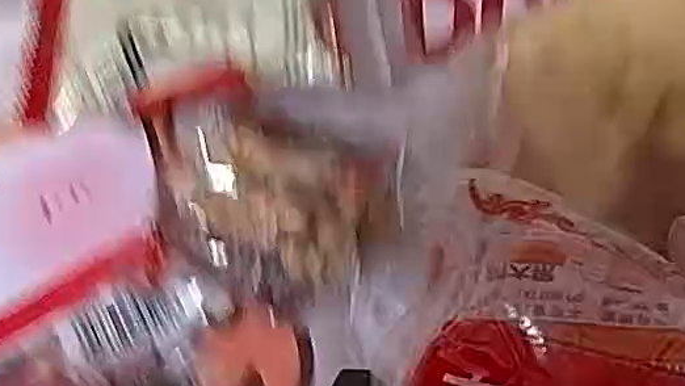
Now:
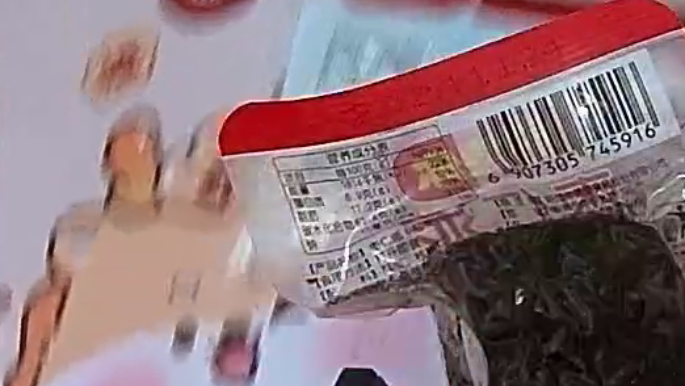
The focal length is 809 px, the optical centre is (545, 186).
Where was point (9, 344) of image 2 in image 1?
out of view
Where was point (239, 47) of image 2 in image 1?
out of view
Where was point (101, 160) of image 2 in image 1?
out of view
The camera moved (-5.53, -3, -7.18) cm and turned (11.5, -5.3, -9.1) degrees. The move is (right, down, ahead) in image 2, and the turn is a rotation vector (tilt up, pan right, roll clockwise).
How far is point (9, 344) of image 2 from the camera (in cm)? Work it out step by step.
In image 1: out of view, so can't triangulate
Depth by eye ≈ 24.8 cm
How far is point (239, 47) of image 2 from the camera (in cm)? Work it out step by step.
In image 1: out of view, so can't triangulate
Depth by eye ≈ 33.9 cm
